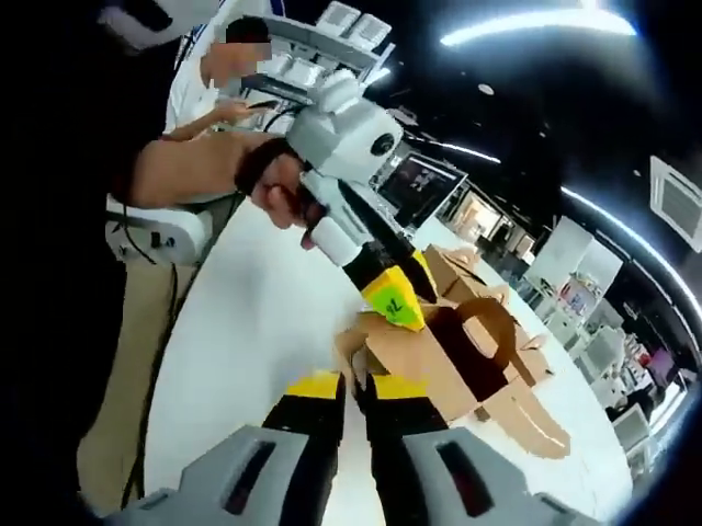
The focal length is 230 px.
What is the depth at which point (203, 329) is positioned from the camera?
15.4 centimetres

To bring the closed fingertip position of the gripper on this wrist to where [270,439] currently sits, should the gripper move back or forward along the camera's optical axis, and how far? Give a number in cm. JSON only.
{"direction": "back", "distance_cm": 7.9}

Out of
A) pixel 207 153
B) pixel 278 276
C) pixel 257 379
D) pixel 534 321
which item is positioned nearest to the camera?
pixel 257 379

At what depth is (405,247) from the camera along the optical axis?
19.6 centimetres

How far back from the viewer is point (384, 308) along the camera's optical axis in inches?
5.89

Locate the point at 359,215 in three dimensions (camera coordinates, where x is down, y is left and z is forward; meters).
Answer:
(-0.045, -0.003, 0.205)

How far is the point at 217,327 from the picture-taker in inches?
6.44

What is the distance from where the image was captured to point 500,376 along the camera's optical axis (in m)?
0.13

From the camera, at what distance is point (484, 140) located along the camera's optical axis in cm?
348.2

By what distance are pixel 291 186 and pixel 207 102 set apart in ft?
3.22

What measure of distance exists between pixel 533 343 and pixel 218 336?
0.33 meters

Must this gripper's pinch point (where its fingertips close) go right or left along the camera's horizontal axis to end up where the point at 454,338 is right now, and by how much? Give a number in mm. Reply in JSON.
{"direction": "right", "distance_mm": 71}

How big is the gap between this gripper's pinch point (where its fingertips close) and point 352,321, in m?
0.13

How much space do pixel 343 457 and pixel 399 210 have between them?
27.46 inches

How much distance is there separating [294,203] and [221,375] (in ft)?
0.48

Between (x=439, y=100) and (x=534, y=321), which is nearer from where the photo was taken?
(x=534, y=321)

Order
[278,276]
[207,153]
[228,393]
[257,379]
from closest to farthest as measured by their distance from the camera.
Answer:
[228,393] → [257,379] → [207,153] → [278,276]

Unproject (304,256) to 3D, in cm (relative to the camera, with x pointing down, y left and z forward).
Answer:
(-1.1, 7.4, 32.2)

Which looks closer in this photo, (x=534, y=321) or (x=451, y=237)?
(x=534, y=321)

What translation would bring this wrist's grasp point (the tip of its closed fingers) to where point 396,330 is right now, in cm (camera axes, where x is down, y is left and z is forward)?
(-1.1, -1.6, 2.3)

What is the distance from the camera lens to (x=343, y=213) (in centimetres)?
15.0

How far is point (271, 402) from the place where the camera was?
0.450 feet

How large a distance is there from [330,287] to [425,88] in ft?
13.91

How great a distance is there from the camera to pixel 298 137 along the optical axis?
5.93 inches

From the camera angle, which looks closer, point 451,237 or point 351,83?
point 351,83

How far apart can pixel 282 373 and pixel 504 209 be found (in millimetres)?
5644

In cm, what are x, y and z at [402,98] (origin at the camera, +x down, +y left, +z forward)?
(-339.6, -92.6, 374.5)
